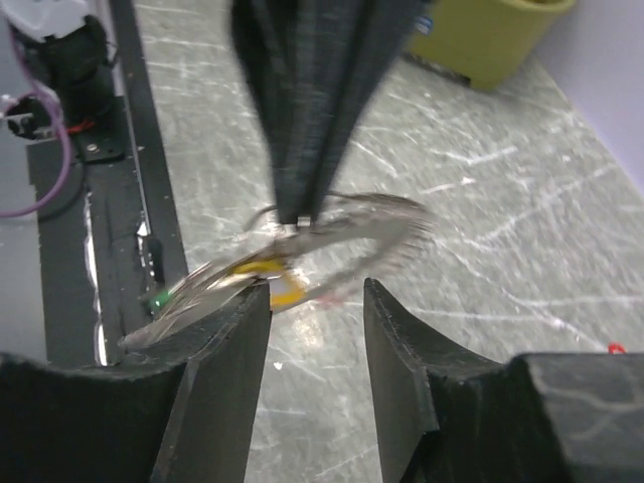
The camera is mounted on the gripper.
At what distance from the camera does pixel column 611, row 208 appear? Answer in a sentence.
In camera coordinates, pixel column 611, row 208 has a depth of 24.2 inches.
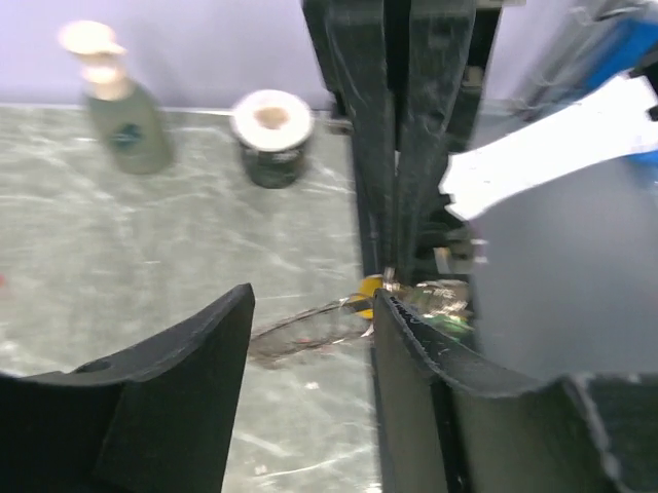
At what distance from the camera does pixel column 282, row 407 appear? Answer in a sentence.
In camera coordinates, pixel column 282, row 407 has a depth of 18.7 inches.
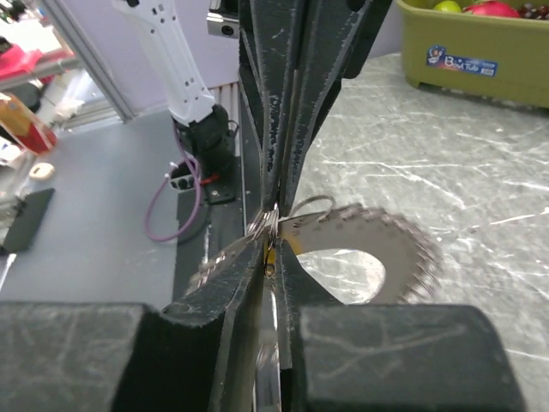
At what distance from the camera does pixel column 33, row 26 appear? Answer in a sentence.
In camera coordinates, pixel column 33, row 26 has a depth of 46.4 inches.
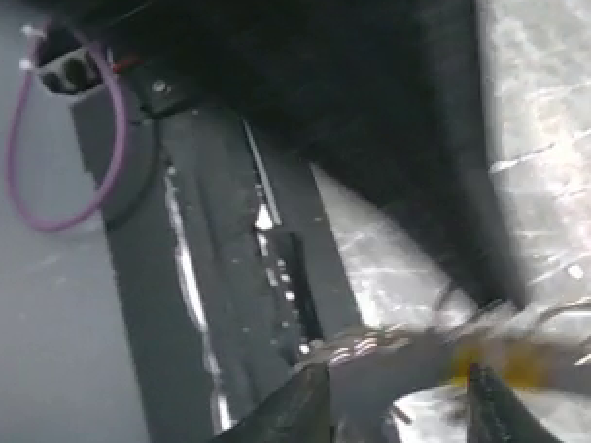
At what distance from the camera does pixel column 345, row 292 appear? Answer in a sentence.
In camera coordinates, pixel column 345, row 292 has a depth of 19.4 inches.
